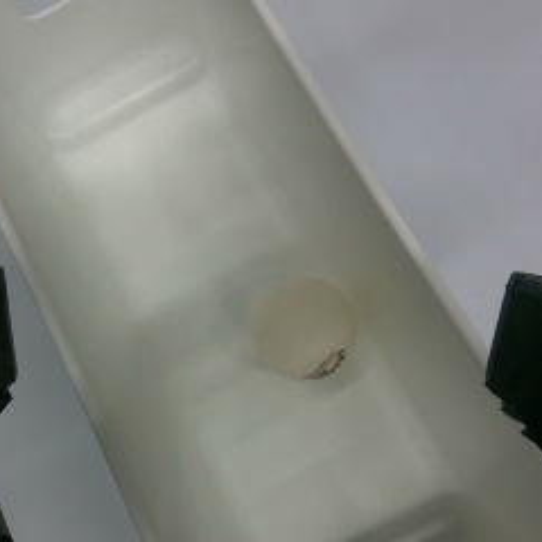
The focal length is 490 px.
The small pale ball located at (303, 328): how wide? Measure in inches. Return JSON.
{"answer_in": 1.7}
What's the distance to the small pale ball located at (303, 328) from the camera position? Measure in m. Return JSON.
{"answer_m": 0.208}
